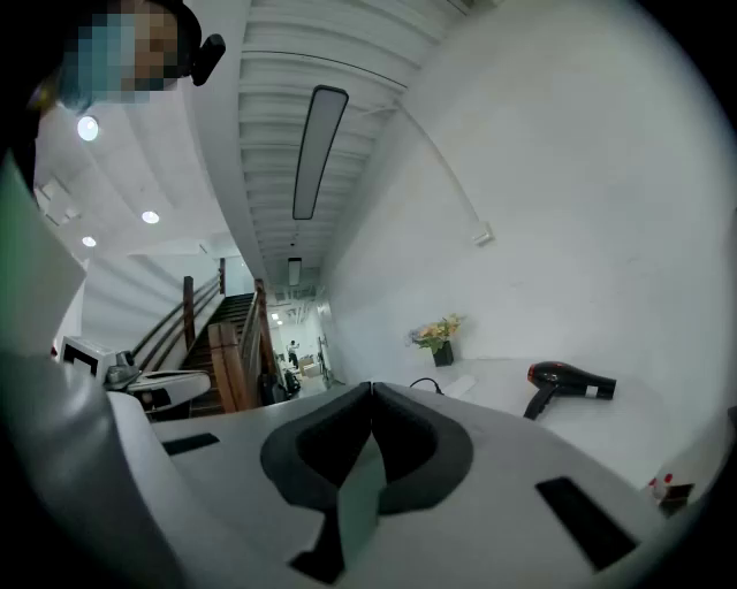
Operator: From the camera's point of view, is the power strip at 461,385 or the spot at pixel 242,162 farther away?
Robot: the spot at pixel 242,162
